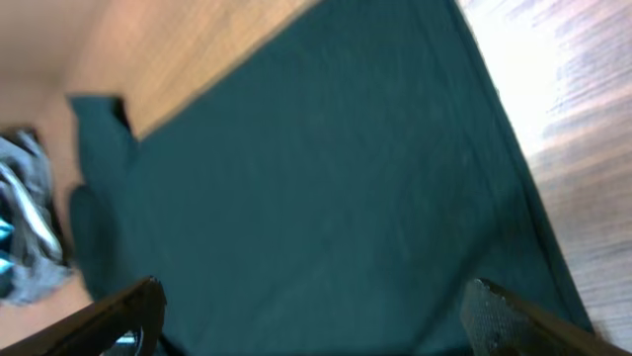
fingertips to the garment at 314,204 under 0.1 m? Return a boolean.
Answer: false
